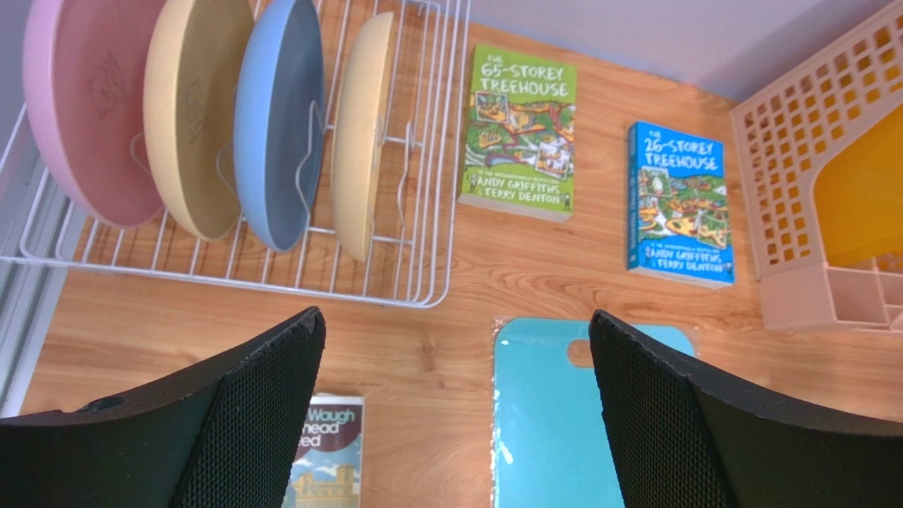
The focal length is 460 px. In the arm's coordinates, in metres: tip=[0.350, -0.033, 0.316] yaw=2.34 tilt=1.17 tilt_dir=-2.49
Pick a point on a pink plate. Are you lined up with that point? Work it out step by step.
Pink plate: at (86, 34)
Going straight down, the gripper lands at: (374, 364)
Gap right in the image: about -0.216 m
Gap up in the image: about 0.204 m
Image right, in the arm's axes = (cos(yaw), sin(yaw)) = (cos(2.34), sin(2.34)) = (-0.696, 0.718)
Image up, in the arm's axes = (-sin(yaw), cos(yaw)) = (-0.718, -0.696)
Move = gap right * image right + gap up * image up = -0.216 * (-0.696, 0.718) + 0.204 * (-0.718, -0.696) = (0.004, -0.297) m
New position = tip + move = (0.350, -0.033) + (0.004, -0.297) = (0.354, -0.330) m
Length of the move = sqrt(0.004^2 + (-0.297)^2) = 0.297 m
Lined up (within 0.02 m)? 0.297 >= 0.02, so no
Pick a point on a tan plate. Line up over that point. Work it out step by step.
Tan plate: at (362, 104)
Going straight down, the gripper lands at: (374, 364)
Gap right in the image: about -0.033 m
Gap up in the image: about 0.146 m
Image right, in the arm's axes = (cos(yaw), sin(yaw)) = (cos(2.34), sin(2.34)) = (-0.696, 0.718)
Image up, in the arm's axes = (-sin(yaw), cos(yaw)) = (-0.718, -0.696)
Move = gap right * image right + gap up * image up = -0.033 * (-0.696, 0.718) + 0.146 * (-0.718, -0.696) = (-0.082, -0.125) m
New position = tip + move = (0.350, -0.033) + (-0.082, -0.125) = (0.268, -0.158) m
Length of the move = sqrt((-0.082)^2 + (-0.125)^2) = 0.149 m
Lined up before moving (within 0.02 m)? 0.149 >= 0.02, so no
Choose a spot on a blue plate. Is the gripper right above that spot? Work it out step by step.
Blue plate: at (280, 80)
Going straight down, the gripper lands at: (374, 364)
Gap right in the image: about -0.086 m
Gap up in the image: about 0.170 m
Image right, in the arm's axes = (cos(yaw), sin(yaw)) = (cos(2.34), sin(2.34)) = (-0.696, 0.718)
Image up, in the arm's axes = (-sin(yaw), cos(yaw)) = (-0.718, -0.696)
Move = gap right * image right + gap up * image up = -0.086 * (-0.696, 0.718) + 0.170 * (-0.718, -0.696) = (-0.062, -0.180) m
New position = tip + move = (0.350, -0.033) + (-0.062, -0.180) = (0.288, -0.213) m
Length of the move = sqrt((-0.062)^2 + (-0.180)^2) = 0.190 m
Lined up (within 0.02 m)? 0.190 >= 0.02, so no
